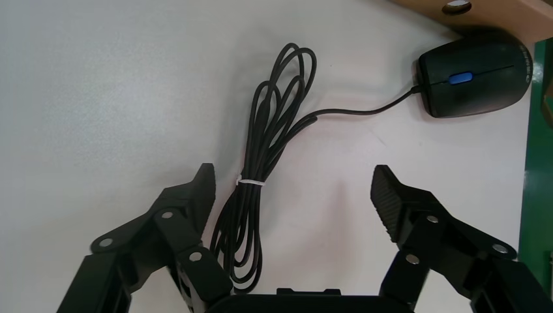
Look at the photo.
Looking at this picture, how long is the black mouse? No need to be exact.
0.08 metres
Give your best guess for how wide the black mouse is. No need to be exact.
0.06 metres
What's the distance to the black mouse from the camera position? No need to be exact.
0.20 metres
